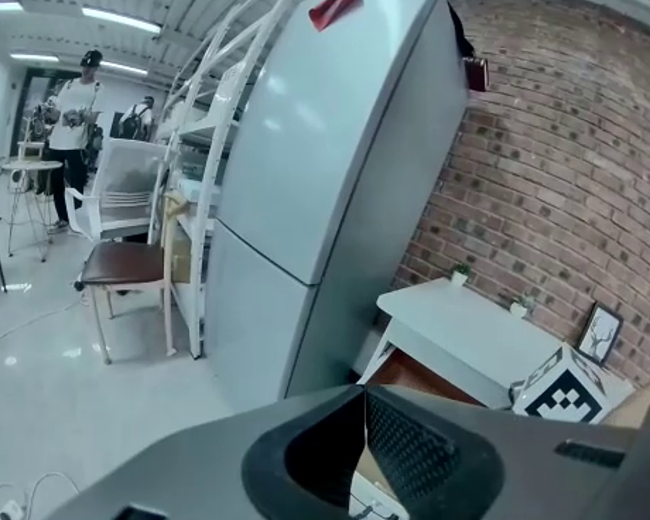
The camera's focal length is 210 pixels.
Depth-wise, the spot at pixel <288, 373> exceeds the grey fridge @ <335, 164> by 0.168 m.
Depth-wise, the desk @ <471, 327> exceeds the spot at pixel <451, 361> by 0.060 m.
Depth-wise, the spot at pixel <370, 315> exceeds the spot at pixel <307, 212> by 0.426 m.
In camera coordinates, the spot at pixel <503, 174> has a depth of 0.639 m.
